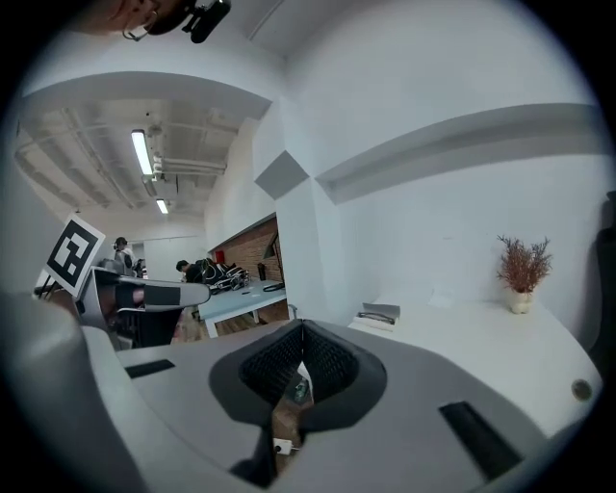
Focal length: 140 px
Euclidean the surface at (416, 249)–the surface at (295, 231): 67.8 cm
the surface at (229, 244) depth (from camera): 279.7 cm
the surface at (229, 244) distance from the surface at (436, 297): 317.2 cm
the surface at (295, 231) z-depth: 92.0 cm
camera depth of the surface at (436, 297): 51.5 cm
the surface at (182, 227) distance from the surface at (209, 229): 157.3 cm
the surface at (209, 229) range from camera: 402.1 cm
